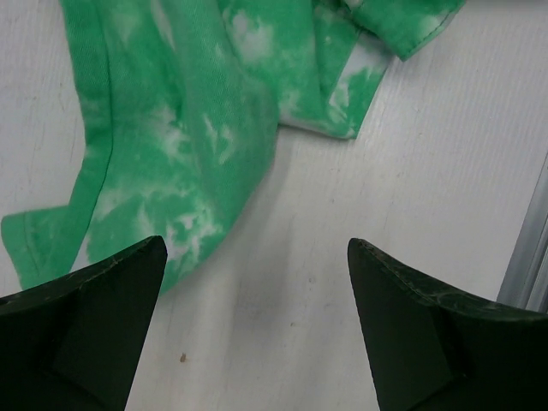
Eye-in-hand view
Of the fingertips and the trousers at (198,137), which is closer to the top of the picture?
The trousers at (198,137) is nearer the top of the picture than the fingertips.
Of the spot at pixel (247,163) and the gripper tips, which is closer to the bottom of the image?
The gripper tips are nearer the bottom of the image than the spot at pixel (247,163).
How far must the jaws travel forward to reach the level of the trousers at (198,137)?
5.5 centimeters ahead.
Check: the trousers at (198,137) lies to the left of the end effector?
yes
